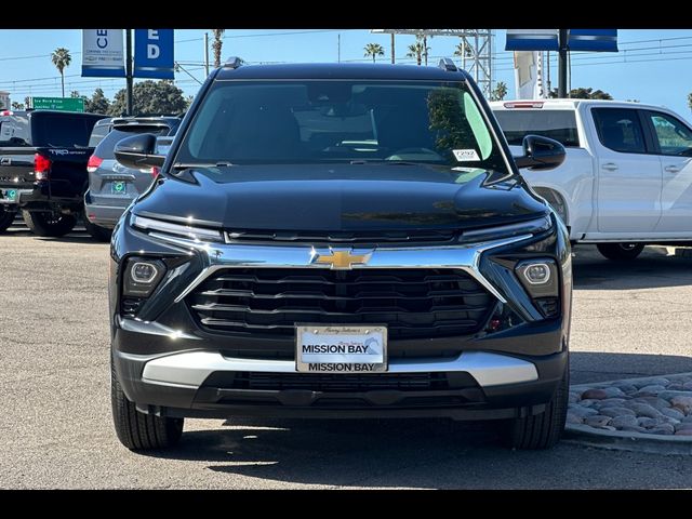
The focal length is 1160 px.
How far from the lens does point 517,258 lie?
4852mm

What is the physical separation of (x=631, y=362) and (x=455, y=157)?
268 cm

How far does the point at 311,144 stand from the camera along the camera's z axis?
20.1 feet

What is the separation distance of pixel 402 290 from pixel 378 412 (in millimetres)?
518

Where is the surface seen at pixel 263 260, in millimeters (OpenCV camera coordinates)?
(-336, 2, 4711)

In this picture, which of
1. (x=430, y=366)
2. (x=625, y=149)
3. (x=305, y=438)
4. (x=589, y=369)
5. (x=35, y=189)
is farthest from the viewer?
(x=35, y=189)

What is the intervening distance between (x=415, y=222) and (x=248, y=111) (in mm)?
1842

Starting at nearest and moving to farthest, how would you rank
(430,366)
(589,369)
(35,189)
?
(430,366)
(589,369)
(35,189)

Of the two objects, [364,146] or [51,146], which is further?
[51,146]

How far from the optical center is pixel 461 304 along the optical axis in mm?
4777

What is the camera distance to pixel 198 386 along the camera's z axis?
187 inches

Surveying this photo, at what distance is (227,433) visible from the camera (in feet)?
19.6

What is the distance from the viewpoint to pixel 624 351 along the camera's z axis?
8438mm

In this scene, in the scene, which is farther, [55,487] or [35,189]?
[35,189]

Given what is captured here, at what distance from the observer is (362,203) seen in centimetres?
495

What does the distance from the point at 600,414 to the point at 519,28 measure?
15.3 m

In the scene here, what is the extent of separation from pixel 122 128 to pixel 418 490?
12.2m

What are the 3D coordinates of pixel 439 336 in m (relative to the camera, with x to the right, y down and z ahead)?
(0.38, 0.31, 4.72)

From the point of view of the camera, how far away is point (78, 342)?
8781 millimetres

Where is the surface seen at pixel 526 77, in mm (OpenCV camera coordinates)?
(3925, -3972, 25281)

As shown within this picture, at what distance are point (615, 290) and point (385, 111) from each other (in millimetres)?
6670

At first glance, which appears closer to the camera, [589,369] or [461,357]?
[461,357]

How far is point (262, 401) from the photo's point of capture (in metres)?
4.77
